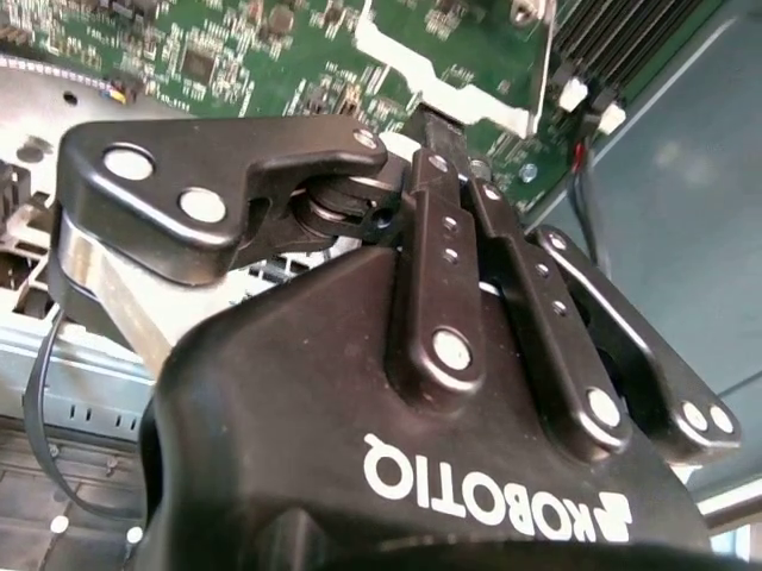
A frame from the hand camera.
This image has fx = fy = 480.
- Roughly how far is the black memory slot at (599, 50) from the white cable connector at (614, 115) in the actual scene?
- 2.5 cm
